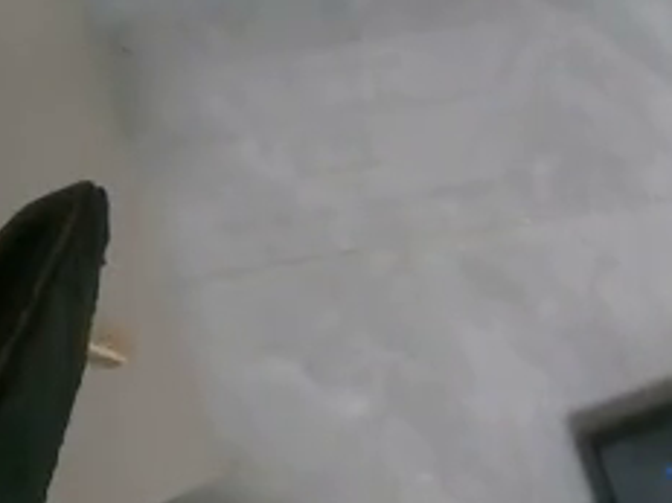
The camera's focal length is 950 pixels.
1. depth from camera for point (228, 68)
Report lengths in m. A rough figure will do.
0.84
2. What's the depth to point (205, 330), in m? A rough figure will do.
0.79
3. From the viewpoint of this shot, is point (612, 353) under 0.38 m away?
no
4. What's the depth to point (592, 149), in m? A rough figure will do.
0.84
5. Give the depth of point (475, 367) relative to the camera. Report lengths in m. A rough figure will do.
0.81
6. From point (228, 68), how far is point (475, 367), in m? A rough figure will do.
0.34
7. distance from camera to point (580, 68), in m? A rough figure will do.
0.86
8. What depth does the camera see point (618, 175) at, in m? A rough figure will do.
0.84
